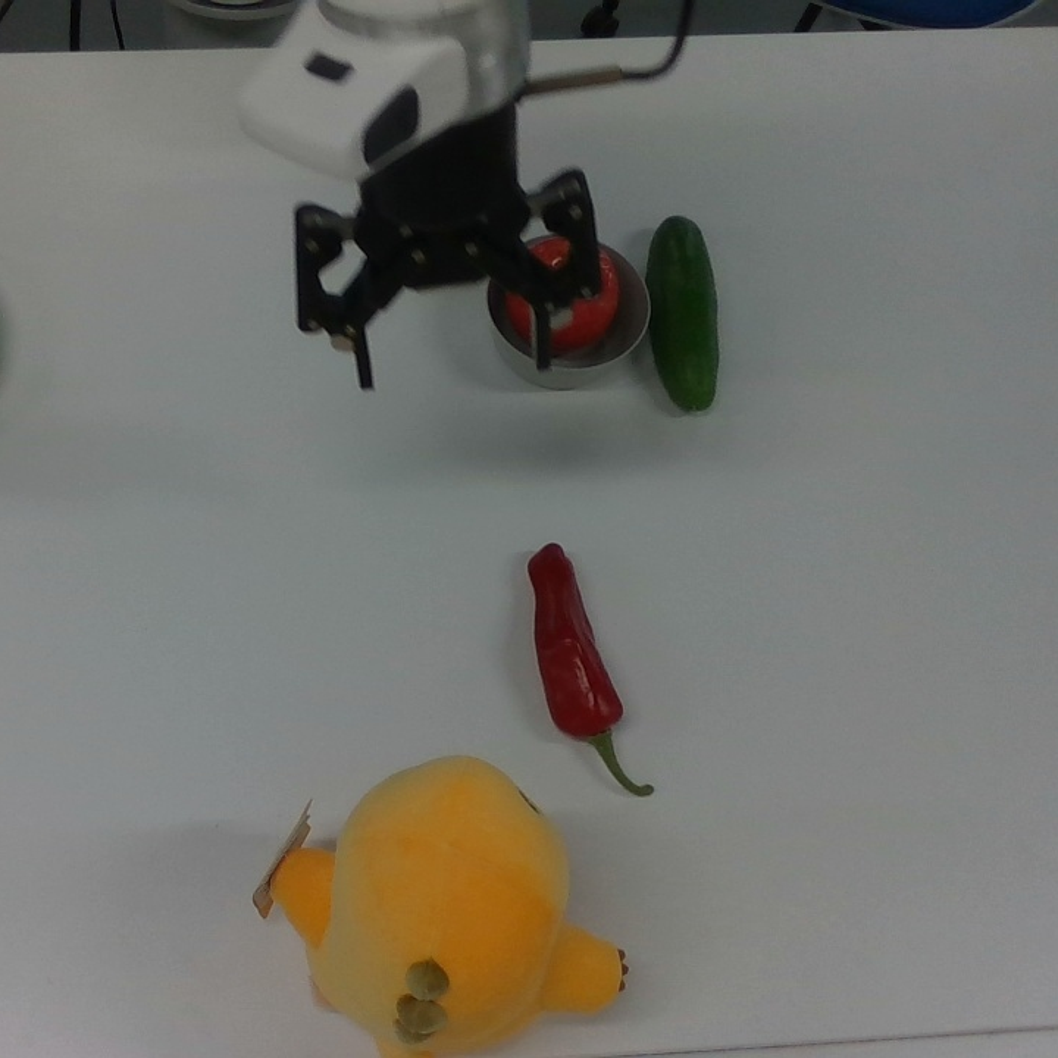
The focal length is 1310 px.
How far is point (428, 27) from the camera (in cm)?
51.0
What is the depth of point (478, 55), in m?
0.523
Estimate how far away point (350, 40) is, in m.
0.522
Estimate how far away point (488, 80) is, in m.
0.534
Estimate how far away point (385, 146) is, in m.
0.521
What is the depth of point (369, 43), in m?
0.517
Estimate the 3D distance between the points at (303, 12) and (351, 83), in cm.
5.4
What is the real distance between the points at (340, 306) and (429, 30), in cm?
17.4
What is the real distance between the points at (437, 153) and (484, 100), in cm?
3.1
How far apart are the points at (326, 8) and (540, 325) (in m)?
0.201
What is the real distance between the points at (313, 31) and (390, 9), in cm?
3.7
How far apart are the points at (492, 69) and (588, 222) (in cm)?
10.9
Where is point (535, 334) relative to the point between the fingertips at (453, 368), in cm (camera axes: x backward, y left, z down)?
1.9, -4.1, -1.5
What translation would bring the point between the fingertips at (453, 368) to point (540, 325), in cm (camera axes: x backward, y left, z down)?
3.3, -4.1, -1.7
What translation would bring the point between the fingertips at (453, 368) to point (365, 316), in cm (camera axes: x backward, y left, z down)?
4.2, 4.7, -2.0
